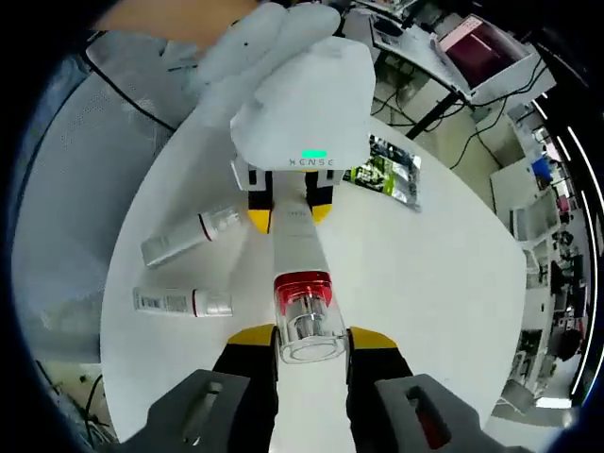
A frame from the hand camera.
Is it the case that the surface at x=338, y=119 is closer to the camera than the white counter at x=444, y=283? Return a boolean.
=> True
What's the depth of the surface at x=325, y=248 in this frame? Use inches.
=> 9.4 inches
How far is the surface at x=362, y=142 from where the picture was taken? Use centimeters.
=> 7.3 centimeters
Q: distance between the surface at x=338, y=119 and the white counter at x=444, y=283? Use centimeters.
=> 33.4 centimeters
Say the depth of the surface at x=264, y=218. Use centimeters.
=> 19.1 centimeters
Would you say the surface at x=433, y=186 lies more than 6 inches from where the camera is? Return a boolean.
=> True
